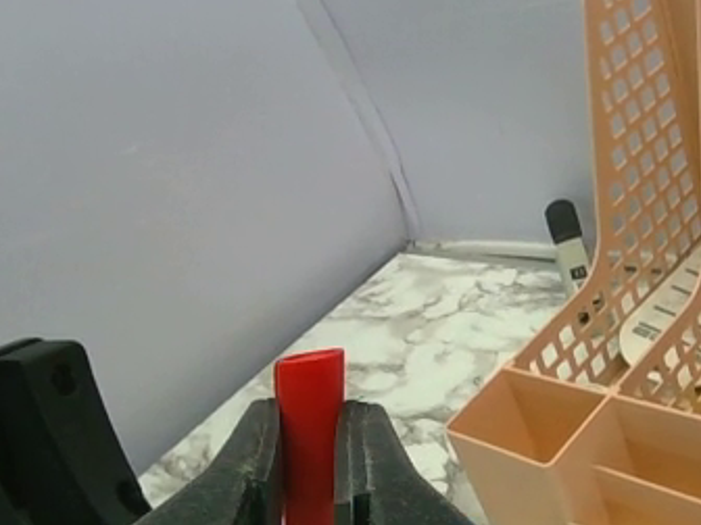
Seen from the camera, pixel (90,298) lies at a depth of 75.9 centimetres.
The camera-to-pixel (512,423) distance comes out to 52.5 centimetres.
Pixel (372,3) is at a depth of 81.7 centimetres.
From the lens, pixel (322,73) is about 89.3 centimetres away.
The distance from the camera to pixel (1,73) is 69.9 centimetres.
